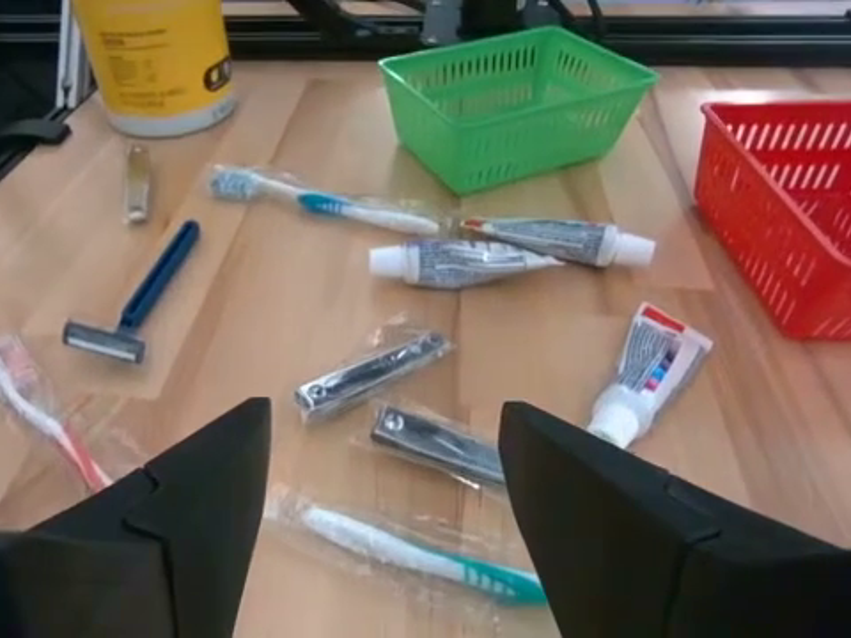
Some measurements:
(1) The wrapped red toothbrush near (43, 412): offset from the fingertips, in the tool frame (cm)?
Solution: left 14.7 centimeters, down 7.3 centimeters and forward 13.2 centimeters
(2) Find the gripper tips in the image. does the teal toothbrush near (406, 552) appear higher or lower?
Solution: lower
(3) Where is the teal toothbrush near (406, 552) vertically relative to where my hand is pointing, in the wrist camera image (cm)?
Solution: down 9.4 centimeters
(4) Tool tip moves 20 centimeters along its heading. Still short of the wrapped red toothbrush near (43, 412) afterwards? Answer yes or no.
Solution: no
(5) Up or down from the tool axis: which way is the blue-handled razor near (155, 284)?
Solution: down
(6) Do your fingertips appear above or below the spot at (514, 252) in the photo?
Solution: below
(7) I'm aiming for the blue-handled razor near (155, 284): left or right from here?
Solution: left
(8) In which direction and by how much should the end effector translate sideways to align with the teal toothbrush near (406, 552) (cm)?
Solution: right 1.2 centimeters
